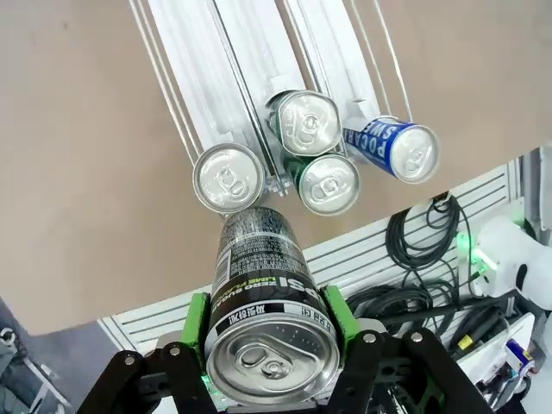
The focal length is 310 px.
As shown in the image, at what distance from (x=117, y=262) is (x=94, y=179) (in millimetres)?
122

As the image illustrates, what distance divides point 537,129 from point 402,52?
320 mm

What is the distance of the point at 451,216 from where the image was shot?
0.594 metres

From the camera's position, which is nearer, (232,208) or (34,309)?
(232,208)

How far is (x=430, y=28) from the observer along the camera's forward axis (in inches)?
13.22

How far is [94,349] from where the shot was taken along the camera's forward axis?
1505mm

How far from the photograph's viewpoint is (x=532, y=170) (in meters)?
0.598

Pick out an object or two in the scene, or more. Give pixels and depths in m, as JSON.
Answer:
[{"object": "can", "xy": [263, 297], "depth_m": 0.113}]

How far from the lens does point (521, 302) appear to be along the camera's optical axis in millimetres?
757

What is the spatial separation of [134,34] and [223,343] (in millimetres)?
357

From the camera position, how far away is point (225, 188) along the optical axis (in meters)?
0.236

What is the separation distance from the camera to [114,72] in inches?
12.46

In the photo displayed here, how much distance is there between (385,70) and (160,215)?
34.3 centimetres

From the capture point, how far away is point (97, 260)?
0.397m

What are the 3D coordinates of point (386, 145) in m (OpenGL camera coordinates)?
(0.096, 0.056, -0.253)

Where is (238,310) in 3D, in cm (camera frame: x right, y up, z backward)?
(-1.3, -3.6, -11.0)

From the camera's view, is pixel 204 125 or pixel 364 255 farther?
pixel 364 255

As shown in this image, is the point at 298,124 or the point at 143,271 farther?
the point at 143,271
